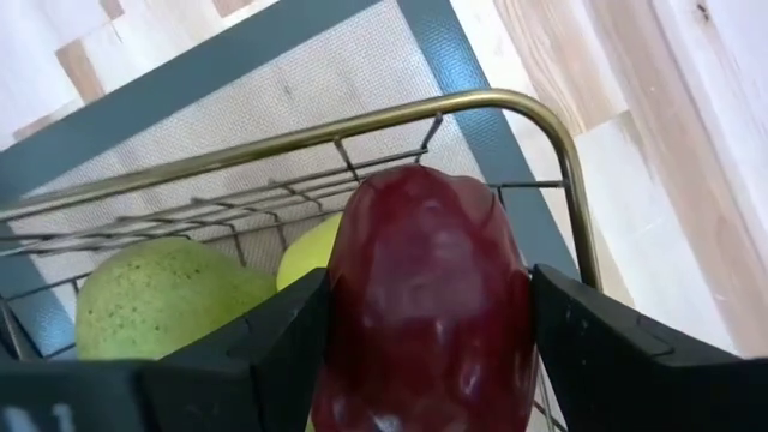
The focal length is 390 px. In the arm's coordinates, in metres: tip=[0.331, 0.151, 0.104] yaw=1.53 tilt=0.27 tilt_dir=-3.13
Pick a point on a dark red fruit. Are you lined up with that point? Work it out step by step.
Dark red fruit: at (420, 313)
Spot straight below the gripper: (425, 285)
Offset right in the image ≈ -0.002 m
Offset up in the image ≈ -0.001 m
Image right, in the arm's axes = (cos(yaw), sin(yaw)) = (cos(1.53), sin(1.53)) = (0.041, 0.999)
Image up, in the arm's axes = (-sin(yaw), cos(yaw)) = (-0.999, 0.041)
Move = offset right × image right + offset up × image up = -0.002 × (0.041, 0.999) + (-0.001) × (-0.999, 0.041) = (0.001, -0.002) m
New position = tip + move = (0.331, 0.151) + (0.001, -0.002) = (0.332, 0.149) m
Distance to move = √(0.001² + (-0.002)²) = 0.002 m
Lined up (within 0.02 m)? 0.002 < 0.02, so yes
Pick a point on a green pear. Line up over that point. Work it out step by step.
Green pear: at (157, 301)
Spot straight below the gripper: (425, 285)
Offset right in the image ≈ -0.101 m
Offset up in the image ≈ -0.018 m
Image right, in the arm's axes = (cos(yaw), sin(yaw)) = (cos(1.53), sin(1.53)) = (0.041, 0.999)
Image up, in the arm's axes = (-sin(yaw), cos(yaw)) = (-0.999, 0.041)
Move = offset right × image right + offset up × image up = -0.101 × (0.041, 0.999) + (-0.018) × (-0.999, 0.041) = (0.014, -0.102) m
New position = tip + move = (0.331, 0.151) + (0.014, -0.102) = (0.345, 0.049) m
Distance to move = √(0.014² + (-0.102)²) = 0.103 m
Already lined up (within 0.02 m)? 0.103 ≥ 0.02, so no
